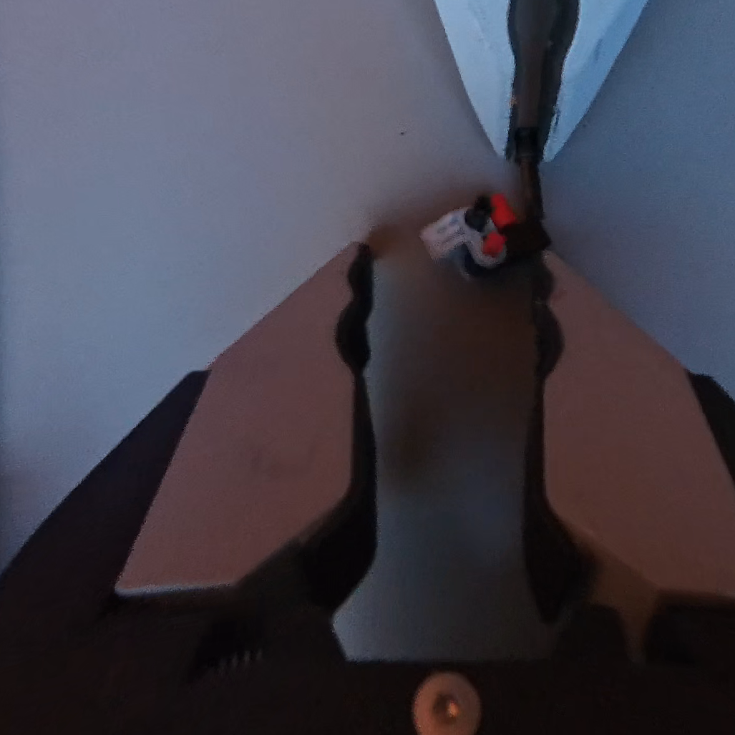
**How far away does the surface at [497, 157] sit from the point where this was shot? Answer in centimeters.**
About 15.1 centimeters.

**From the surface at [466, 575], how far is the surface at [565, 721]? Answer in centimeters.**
Roughly 9.7 centimeters.

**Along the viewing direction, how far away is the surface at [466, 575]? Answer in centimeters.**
14.5 centimeters or so.

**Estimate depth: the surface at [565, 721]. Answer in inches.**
The depth is 2.0 inches.

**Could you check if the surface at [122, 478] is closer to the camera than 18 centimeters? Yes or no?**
Yes

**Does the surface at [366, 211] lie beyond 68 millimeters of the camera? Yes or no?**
Yes

